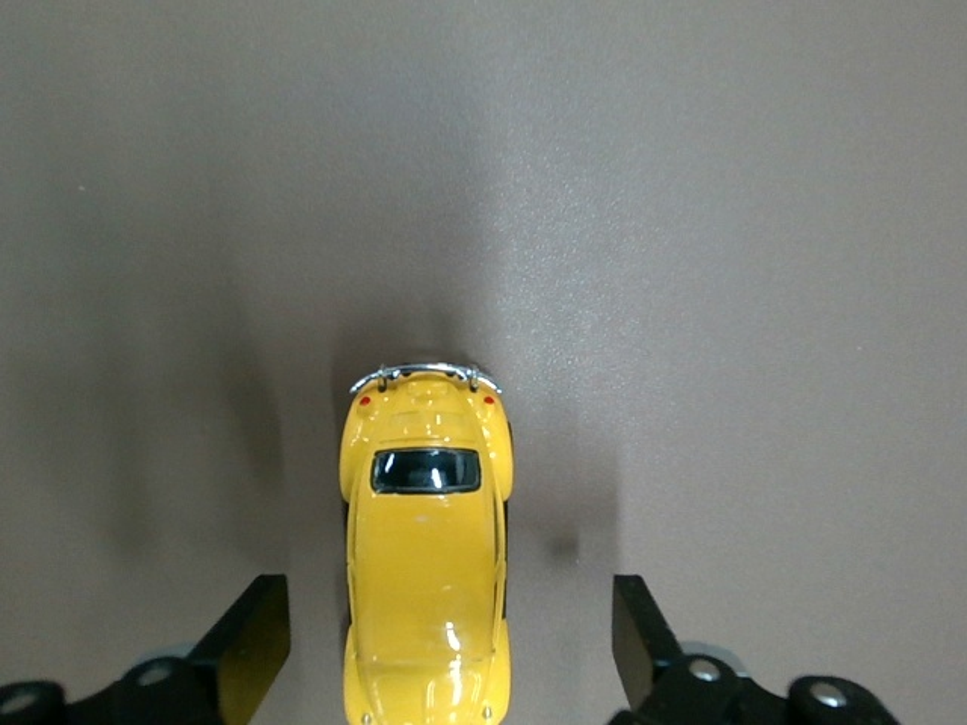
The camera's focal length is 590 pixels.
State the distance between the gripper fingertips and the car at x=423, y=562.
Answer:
The gap is 3.2 cm.
